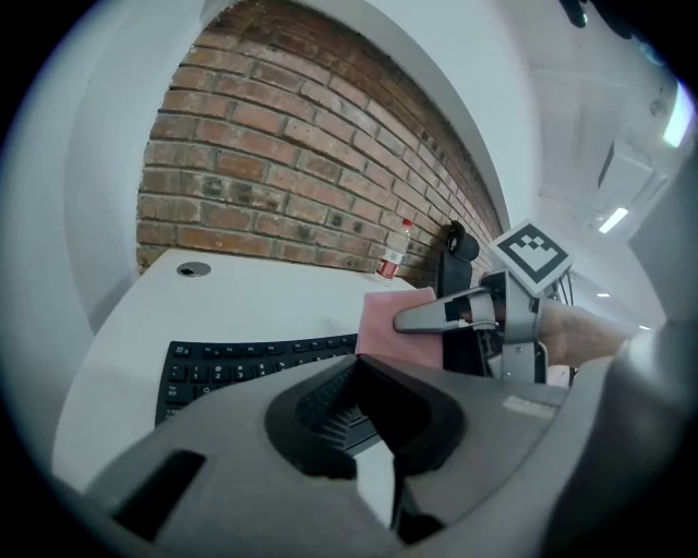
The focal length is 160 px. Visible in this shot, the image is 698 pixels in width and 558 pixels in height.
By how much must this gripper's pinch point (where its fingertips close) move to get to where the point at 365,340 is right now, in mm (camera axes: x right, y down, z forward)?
(8, 25, 82)

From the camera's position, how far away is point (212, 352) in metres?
0.115

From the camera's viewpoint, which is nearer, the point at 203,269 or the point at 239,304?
the point at 239,304

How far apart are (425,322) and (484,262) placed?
184.9 centimetres

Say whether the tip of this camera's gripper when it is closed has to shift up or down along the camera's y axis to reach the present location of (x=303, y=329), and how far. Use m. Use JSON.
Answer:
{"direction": "down", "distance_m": 0.027}

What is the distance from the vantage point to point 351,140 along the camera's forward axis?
0.370m

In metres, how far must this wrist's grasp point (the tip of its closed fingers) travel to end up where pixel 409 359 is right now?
0.088

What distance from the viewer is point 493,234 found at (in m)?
1.285

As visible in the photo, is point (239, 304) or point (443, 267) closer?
point (239, 304)

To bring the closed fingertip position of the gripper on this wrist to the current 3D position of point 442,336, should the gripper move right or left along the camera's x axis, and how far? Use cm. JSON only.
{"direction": "right", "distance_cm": 9.3}

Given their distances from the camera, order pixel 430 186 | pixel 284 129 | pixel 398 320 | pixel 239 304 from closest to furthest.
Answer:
pixel 398 320, pixel 239 304, pixel 284 129, pixel 430 186

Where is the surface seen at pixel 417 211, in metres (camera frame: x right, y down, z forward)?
(0.259, -0.262, 0.616)

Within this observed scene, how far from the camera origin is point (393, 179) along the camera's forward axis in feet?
1.616

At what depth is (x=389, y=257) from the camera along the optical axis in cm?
49.4

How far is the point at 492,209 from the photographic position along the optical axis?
3.407 feet

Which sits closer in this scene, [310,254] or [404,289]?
[310,254]

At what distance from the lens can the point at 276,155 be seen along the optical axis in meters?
0.306

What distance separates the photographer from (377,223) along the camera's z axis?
544 millimetres

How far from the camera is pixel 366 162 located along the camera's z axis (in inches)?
16.67

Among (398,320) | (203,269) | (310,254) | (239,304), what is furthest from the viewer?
(310,254)

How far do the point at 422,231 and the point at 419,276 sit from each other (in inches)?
9.80

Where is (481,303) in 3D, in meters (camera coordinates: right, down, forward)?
(0.117, 0.025, 0.127)

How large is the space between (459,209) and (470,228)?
0.851 ft

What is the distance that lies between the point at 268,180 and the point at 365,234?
1.082ft

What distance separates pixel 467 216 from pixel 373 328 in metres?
1.035

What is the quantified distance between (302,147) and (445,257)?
634mm

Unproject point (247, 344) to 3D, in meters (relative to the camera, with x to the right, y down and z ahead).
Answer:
(-0.105, 0.068, 0.140)
